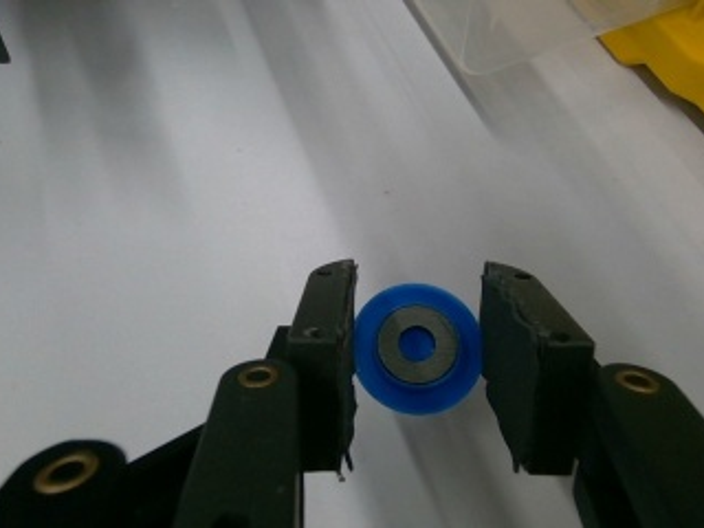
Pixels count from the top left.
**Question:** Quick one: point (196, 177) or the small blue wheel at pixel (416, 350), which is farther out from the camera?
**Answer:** point (196, 177)

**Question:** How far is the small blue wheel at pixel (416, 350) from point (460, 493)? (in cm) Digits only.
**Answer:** 6.1

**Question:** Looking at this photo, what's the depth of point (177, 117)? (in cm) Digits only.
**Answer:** 18.6

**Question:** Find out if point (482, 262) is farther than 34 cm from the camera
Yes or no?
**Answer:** No

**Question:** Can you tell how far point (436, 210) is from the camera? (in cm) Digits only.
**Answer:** 16.1

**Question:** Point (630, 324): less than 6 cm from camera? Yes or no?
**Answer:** No

